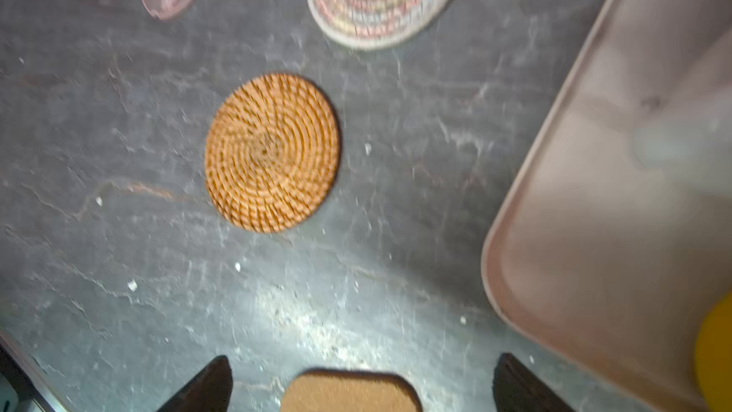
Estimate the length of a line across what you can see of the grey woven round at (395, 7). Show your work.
Physical size: about 9.1 cm
Edge pixels: (310, 7), (443, 7)
Size in pixels = 443 - 310 = 133 px
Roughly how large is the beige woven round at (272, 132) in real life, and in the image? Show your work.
Physical size: about 10.6 cm
Edge pixels: (272, 74), (272, 231)
Size in pixels = 231 - 74 = 157 px
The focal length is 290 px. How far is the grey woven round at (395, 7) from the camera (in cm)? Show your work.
Depth = focal length * physical size / size in pixels = 290 * 9.1 / 133 = 19.8 cm
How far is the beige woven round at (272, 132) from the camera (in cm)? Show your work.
Depth = focal length * physical size / size in pixels = 290 * 10.6 / 157 = 19.6 cm
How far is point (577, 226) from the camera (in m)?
0.149
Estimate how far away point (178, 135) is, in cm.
23.0
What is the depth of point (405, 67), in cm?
18.4
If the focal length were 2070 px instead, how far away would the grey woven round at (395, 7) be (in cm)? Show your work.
Depth = focal length * physical size / size in pixels = 2070 * 9.1 / 133 = 141.6 cm
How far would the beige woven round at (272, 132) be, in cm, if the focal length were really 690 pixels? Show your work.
Depth = focal length * physical size / size in pixels = 690 * 10.6 / 157 = 46.6 cm
